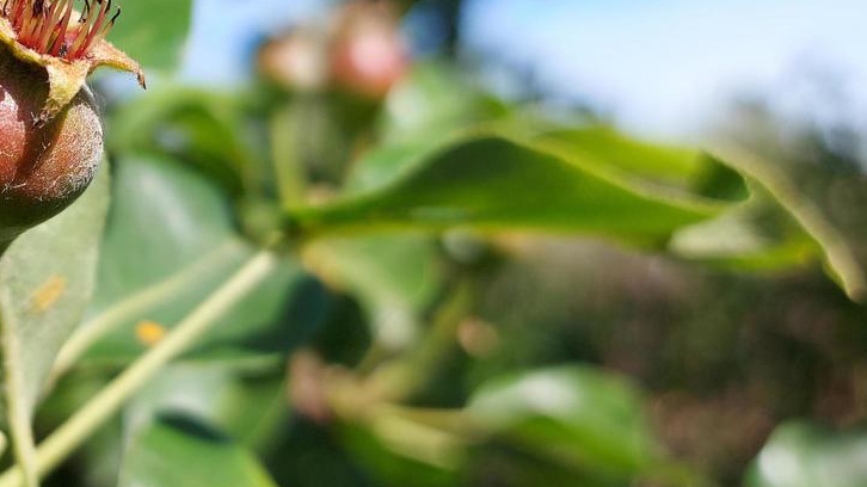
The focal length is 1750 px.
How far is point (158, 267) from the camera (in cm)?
21.2
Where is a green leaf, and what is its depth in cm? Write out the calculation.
Pixel: (499, 193)
Edges: (290, 209), (724, 207)
Span in the image = √((724 - 290)² + (209 - 207)²) = 434 px
True span ≈ 4.6 cm
Depth = focal length × true span / span in the image = 1750 × 4.6 / 434 = 18.5 cm
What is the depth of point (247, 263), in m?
0.214
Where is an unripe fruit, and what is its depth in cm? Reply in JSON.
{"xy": [14, 97], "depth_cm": 14.3}
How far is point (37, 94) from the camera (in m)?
0.144
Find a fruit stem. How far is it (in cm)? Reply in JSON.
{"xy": [127, 382], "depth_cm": 20.2}
